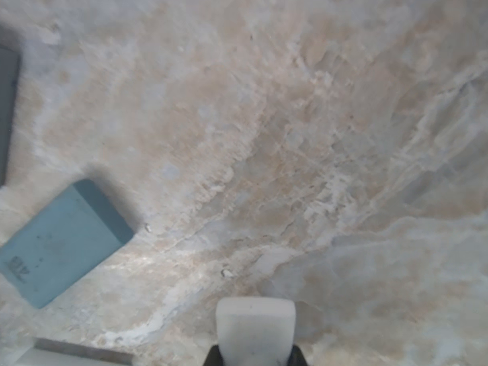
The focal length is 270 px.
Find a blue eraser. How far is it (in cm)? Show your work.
Pixel: (74, 233)
Opposite edges: (15, 286), (110, 203)
Apparent span = sqrt((110 - 15)^2 + (286 - 203)^2) = 126 px
Real span: about 4.5 cm
Distance = focal length * real span / apparent span = 270 * 4.5 / 126 = 9.6 cm
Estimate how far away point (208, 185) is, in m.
0.094
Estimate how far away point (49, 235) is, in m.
0.091
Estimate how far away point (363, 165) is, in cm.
9.0
